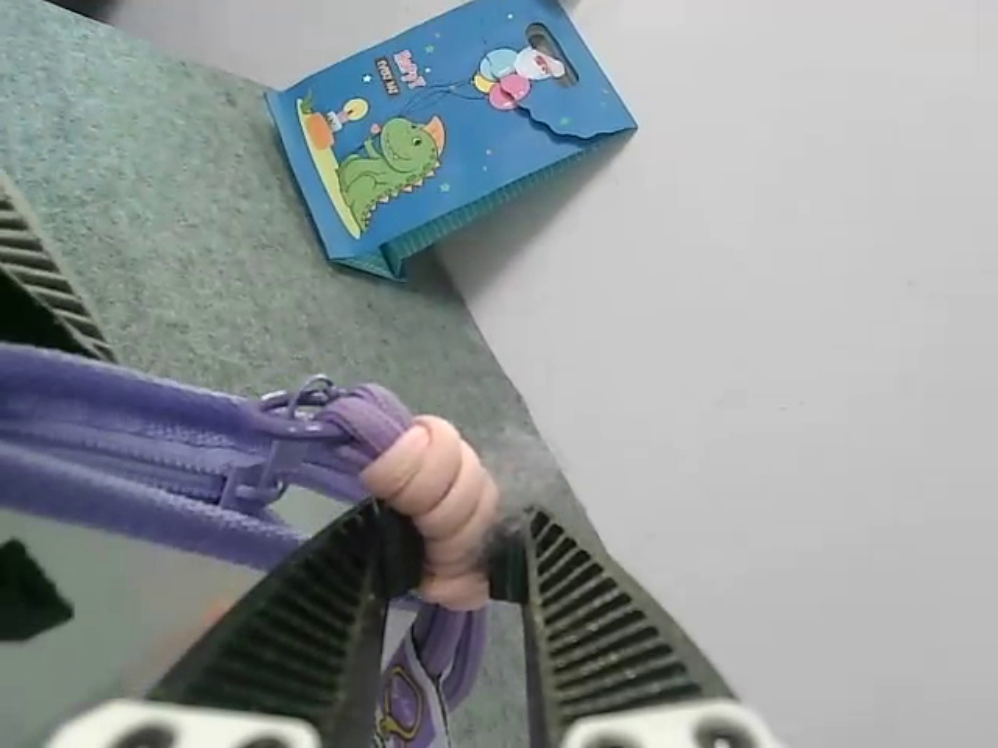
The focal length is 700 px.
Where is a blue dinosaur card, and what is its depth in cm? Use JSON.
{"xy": [431, 125], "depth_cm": 58.9}
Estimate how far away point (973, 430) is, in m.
0.42
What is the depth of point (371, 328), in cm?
54.6
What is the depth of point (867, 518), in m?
0.46
